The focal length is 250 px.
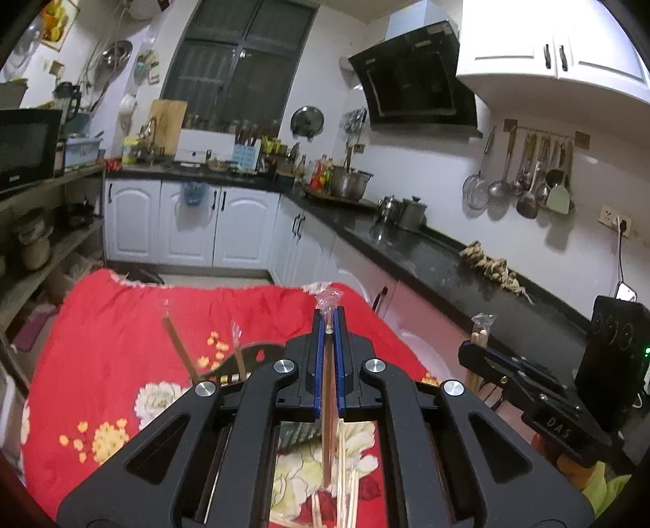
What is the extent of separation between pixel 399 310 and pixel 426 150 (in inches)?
40.50

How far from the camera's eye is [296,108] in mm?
1927

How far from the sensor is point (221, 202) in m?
1.510

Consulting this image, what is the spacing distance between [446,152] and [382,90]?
0.598m

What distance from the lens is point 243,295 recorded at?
605mm

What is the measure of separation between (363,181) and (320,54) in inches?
60.13

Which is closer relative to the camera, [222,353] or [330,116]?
[222,353]

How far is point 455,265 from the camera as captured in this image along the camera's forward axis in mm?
796

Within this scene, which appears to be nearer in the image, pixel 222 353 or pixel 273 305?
pixel 222 353

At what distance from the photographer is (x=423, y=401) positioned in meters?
0.063

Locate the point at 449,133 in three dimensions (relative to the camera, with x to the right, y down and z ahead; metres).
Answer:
(0.664, -0.669, 1.094)

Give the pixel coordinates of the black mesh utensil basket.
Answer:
(260, 358)

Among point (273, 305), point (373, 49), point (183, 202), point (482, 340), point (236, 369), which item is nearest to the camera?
point (482, 340)

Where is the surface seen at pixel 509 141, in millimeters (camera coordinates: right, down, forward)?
(811, -513, 789)

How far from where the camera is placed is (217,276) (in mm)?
1730

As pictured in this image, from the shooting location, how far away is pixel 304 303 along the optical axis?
64.0 centimetres

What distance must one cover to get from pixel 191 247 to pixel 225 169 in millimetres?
667

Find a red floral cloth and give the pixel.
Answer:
(114,333)

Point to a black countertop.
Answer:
(427, 252)

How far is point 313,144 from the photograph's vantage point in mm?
2115
